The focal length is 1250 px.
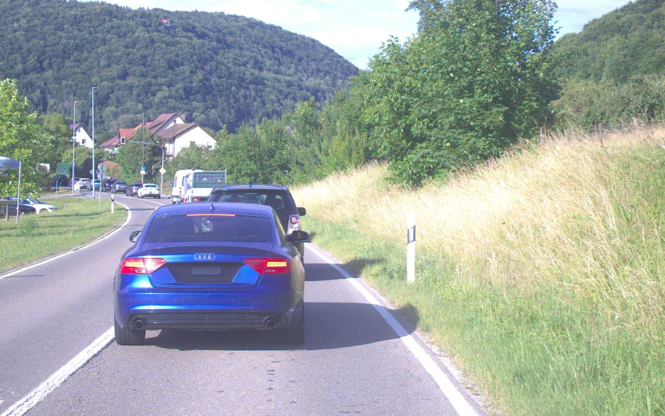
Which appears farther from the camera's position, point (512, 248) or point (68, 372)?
point (512, 248)

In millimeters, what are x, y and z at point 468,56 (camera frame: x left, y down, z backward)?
(-4272, -4733, -39290)

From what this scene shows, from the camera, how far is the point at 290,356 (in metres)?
11.5

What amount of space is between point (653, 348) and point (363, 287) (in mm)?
10191

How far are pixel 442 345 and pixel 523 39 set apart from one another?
28.6 meters

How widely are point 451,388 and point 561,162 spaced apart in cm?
2226

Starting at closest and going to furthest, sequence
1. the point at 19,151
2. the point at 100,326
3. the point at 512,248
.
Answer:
the point at 100,326 < the point at 512,248 < the point at 19,151

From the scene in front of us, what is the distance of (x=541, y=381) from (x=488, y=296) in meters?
5.71

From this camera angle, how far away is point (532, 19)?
39.6m

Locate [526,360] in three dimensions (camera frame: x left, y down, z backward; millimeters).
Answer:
(-1575, 1232, -10163)

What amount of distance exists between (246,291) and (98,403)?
2.41m

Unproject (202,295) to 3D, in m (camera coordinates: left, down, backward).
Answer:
(1.15, 0.76, -11.01)

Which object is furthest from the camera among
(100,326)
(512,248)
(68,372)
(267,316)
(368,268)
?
(368,268)

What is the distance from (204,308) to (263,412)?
247 cm

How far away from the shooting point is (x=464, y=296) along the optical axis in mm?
15635

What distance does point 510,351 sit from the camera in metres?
10.9

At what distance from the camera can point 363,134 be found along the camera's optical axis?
233ft

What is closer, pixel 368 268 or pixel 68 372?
pixel 68 372

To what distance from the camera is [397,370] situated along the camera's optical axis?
10685 millimetres

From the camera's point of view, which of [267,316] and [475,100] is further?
[475,100]

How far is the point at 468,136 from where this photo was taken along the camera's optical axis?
133 feet

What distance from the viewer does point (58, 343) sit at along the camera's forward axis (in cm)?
1238

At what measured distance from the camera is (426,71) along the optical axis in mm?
48443
